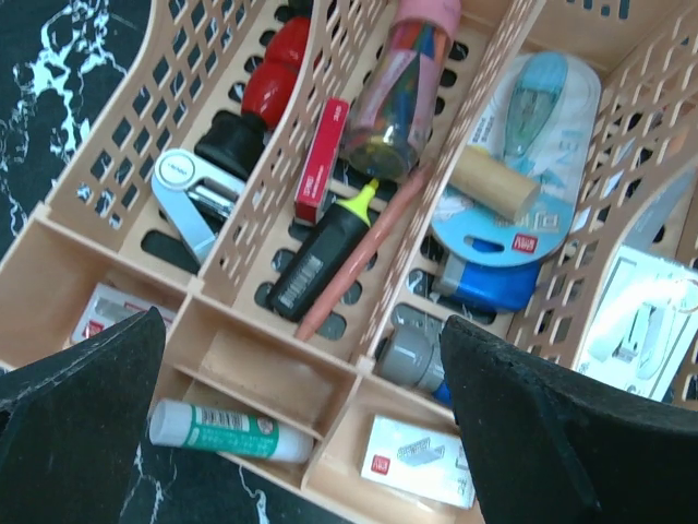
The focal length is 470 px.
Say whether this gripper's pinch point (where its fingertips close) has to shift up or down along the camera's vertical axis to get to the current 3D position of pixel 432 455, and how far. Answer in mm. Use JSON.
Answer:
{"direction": "down", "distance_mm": 75}

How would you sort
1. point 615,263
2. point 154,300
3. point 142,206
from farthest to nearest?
point 142,206 → point 154,300 → point 615,263

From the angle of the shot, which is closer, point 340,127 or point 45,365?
point 45,365

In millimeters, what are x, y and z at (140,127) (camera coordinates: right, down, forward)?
(-116, -75, 251)

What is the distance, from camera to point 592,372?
24.4cm

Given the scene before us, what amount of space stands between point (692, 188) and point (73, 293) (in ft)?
1.189

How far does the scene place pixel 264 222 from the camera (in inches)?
10.62

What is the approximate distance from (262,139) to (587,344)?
0.210m

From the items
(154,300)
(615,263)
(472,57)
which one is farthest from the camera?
(472,57)

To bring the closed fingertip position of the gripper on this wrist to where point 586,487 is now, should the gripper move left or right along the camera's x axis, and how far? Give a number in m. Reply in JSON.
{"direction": "right", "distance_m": 0.051}

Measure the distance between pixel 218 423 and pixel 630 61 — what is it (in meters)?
0.320

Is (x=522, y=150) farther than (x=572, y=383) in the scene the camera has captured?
Yes

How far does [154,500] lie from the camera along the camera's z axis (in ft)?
0.828

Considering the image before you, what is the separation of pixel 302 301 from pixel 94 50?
9.32 inches

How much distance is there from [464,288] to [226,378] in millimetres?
146

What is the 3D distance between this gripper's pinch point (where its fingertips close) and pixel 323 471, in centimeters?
13.5

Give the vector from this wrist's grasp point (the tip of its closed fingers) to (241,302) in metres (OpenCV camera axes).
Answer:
(-0.050, 0.005, 0.134)

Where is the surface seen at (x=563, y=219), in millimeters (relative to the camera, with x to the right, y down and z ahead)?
(118, -23, 272)

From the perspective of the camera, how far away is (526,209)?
0.880 feet

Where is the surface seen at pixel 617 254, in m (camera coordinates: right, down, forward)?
(0.132, -0.003, 0.245)

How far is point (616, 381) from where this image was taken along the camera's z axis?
244 mm

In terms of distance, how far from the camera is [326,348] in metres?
0.282

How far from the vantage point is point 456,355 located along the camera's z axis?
0.135 metres

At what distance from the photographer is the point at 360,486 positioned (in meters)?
0.254

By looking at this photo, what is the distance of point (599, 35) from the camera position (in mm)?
314

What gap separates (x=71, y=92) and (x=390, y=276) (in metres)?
0.254

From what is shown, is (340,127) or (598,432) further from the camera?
(340,127)
